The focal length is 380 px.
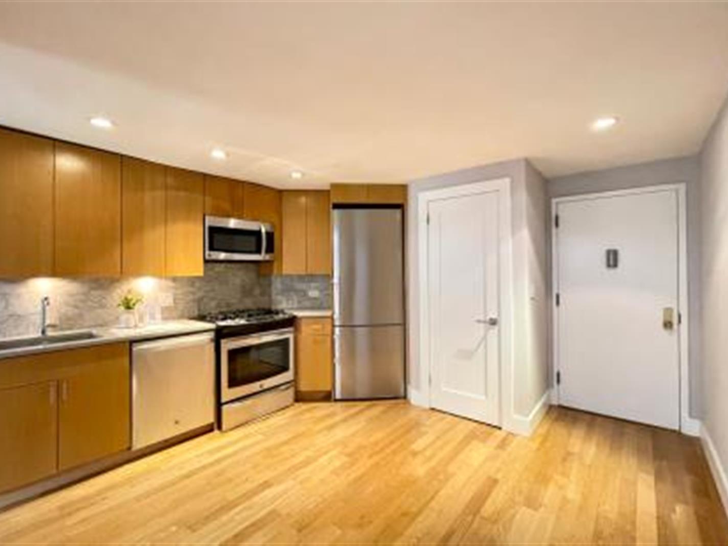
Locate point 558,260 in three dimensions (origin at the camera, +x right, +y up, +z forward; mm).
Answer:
(1868, 116, 3686)

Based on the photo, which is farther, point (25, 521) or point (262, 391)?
point (262, 391)

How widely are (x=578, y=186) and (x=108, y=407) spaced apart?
4.25m

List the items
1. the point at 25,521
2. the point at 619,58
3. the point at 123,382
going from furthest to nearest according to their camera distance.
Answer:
the point at 123,382
the point at 25,521
the point at 619,58

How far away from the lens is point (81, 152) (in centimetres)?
267

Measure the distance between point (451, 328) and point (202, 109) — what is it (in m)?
2.67

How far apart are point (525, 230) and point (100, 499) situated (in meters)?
3.48

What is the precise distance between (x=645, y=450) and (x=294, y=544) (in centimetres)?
260

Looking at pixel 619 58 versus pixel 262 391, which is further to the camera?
pixel 262 391

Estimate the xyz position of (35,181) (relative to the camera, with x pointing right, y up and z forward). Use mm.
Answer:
(-2141, 598, 2448)

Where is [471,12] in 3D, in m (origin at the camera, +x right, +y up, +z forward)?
(0.37, 0.90, 1.32)

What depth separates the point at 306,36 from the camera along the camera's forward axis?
4.74 feet

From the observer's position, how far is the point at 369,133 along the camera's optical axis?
8.11 feet

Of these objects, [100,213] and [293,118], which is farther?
[100,213]

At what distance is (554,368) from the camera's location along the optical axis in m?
3.75

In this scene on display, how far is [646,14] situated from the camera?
1.35m

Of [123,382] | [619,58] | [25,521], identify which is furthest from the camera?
[123,382]

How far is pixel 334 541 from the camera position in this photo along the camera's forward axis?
6.25 ft

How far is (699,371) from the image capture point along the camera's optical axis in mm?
3045

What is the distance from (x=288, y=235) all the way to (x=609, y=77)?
10.2ft

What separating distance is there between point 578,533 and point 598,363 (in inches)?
75.8

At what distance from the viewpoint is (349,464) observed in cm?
266

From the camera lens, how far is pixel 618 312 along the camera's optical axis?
11.1 feet
